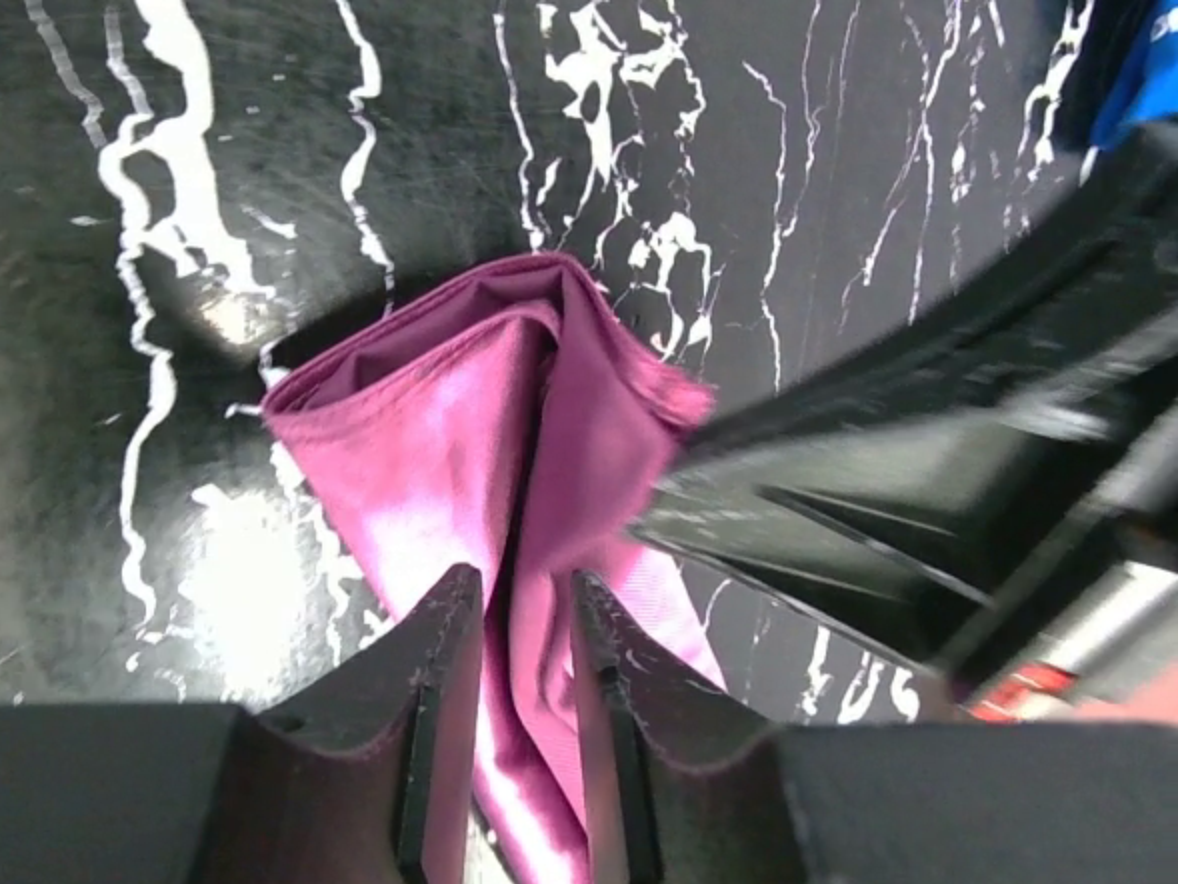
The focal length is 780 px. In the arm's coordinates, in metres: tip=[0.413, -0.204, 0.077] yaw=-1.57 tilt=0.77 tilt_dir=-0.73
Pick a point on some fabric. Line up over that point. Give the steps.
Fabric: at (491, 431)
Going straight down, the gripper lands at: (434, 521)
Gap right in the picture ≈ 0.014 m
Gap up in the picture ≈ 0.021 m
Picture right, in the arm's axes = (cos(yaw), sin(yaw)) = (cos(-1.57), sin(-1.57)) = (0.001, -1.000)
Picture up, in the arm's axes = (-sin(yaw), cos(yaw)) = (1.000, 0.001)
Move = gap right × picture right + gap up × picture up = 0.014 × (0.001, -1.000) + 0.021 × (1.000, 0.001) = (0.021, -0.014) m
Target = tip + move = (0.413, -0.204) + (0.021, -0.014) = (0.434, -0.218) m
Distance to move = √(0.021² + (-0.014)²) = 0.025 m
Lined up already (within 0.02 m)? 0.025 ≥ 0.02, so no
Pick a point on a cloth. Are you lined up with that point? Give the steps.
Cloth: at (1145, 95)
Going straight down, the gripper lands at: (434, 521)
Gap right in the picture ≈ 0.300 m
Gap up in the picture ≈ 0.119 m
Picture right, in the arm's axes = (cos(yaw), sin(yaw)) = (cos(-1.57), sin(-1.57)) = (0.001, -1.000)
Picture up, in the arm's axes = (-sin(yaw), cos(yaw)) = (1.000, 0.001)
Move = gap right × picture right + gap up × picture up = 0.300 × (0.001, -1.000) + 0.119 × (1.000, 0.001) = (0.119, -0.300) m
Target = tip + move = (0.413, -0.204) + (0.119, -0.300) = (0.532, -0.504) m
Distance to move = √(0.119² + (-0.300)²) = 0.323 m
Lined up (within 0.02 m)? 0.323 ≥ 0.02, so no
